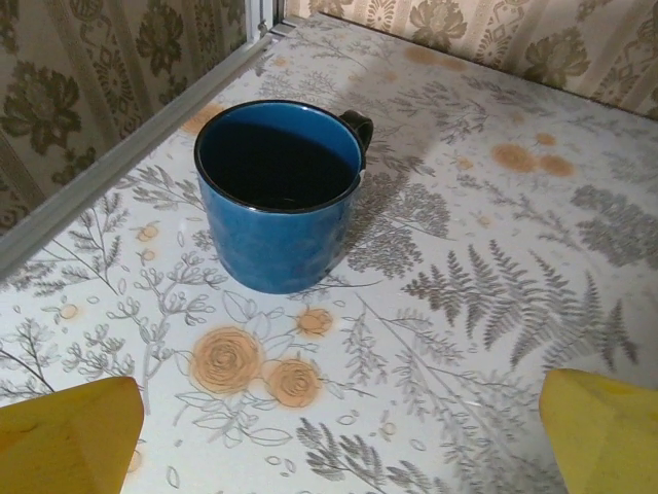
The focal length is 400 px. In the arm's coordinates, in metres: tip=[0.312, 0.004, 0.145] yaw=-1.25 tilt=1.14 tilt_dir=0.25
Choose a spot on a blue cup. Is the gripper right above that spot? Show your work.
Blue cup: pixel (278, 196)
Going straight down, the gripper lands at: (301, 486)
Offset right in the image ~ -0.026 m
Offset up in the image ~ 0.175 m
Image right, in the arm's axes = (cos(yaw), sin(yaw)) = (cos(-1.25), sin(-1.25)) = (0.315, -0.949)
Image up, in the arm's axes = (-sin(yaw), cos(yaw)) = (0.949, 0.315)
Move = offset right * image right + offset up * image up = -0.026 * (0.315, -0.949) + 0.175 * (0.949, 0.315) = (0.158, 0.080) m
Goal = tip + move = (0.312, 0.004) + (0.158, 0.080) = (0.470, 0.084) m
Length of the move = sqrt(0.158**2 + 0.080**2) = 0.177 m
Lined up (within 0.02 m)? 0.177 >= 0.02, so no
